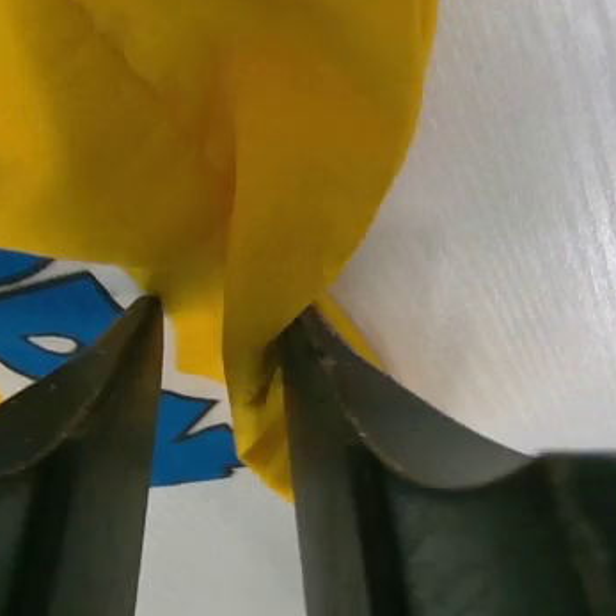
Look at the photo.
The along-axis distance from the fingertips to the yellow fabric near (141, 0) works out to 0.8 centimetres.
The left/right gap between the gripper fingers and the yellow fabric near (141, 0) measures 1.0 centimetres left.
